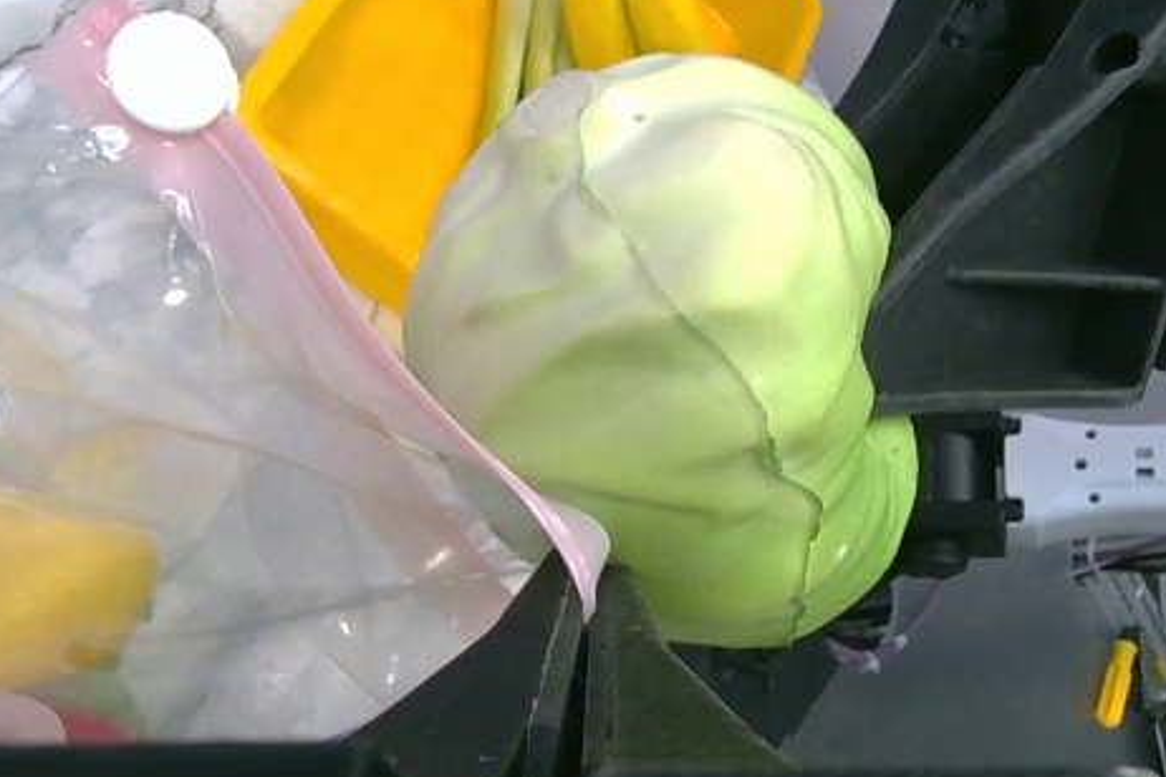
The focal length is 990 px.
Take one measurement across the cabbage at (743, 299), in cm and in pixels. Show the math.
True size ≈ 7.0 cm
Edges: (544, 491), (872, 176)
Apparent size = √((872 − 544)² + (491 − 176)²) = 455 px
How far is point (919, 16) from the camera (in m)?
0.196
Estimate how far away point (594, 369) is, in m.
0.133
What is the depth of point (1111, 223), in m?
0.184
